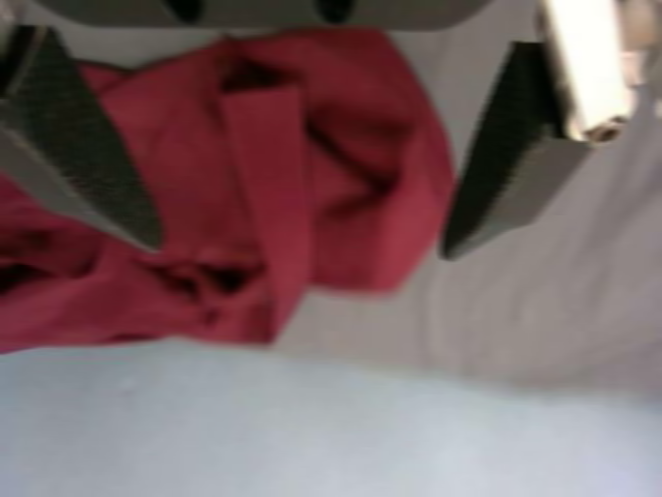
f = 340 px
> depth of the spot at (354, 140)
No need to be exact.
roughly 10 in
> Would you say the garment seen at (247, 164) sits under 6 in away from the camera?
no
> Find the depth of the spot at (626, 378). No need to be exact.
roughly 20 in
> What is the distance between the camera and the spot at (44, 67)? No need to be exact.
roughly 3 in
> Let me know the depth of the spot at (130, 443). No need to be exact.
roughly 23 in
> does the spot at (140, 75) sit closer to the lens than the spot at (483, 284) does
yes
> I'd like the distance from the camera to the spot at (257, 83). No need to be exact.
roughly 9 in
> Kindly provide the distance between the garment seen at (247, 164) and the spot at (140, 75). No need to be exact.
roughly 4 in
